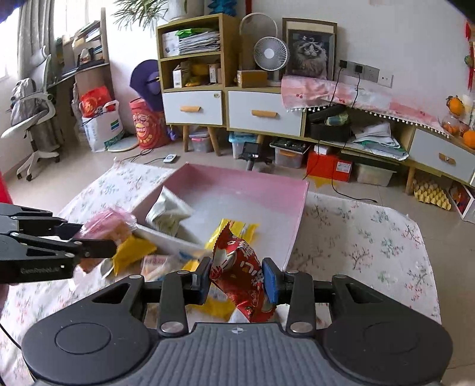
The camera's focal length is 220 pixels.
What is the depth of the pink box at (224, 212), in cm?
37.0
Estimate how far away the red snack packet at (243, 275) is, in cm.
13.4
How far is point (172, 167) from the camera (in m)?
1.163
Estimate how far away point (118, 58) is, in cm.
123.1
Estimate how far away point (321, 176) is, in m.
1.048
